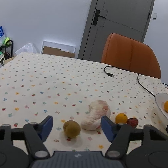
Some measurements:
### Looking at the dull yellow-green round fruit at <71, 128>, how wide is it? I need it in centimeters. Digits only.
2.7

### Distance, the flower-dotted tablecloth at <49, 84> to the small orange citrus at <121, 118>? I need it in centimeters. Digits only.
18.9

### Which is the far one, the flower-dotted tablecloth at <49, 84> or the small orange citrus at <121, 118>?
flower-dotted tablecloth

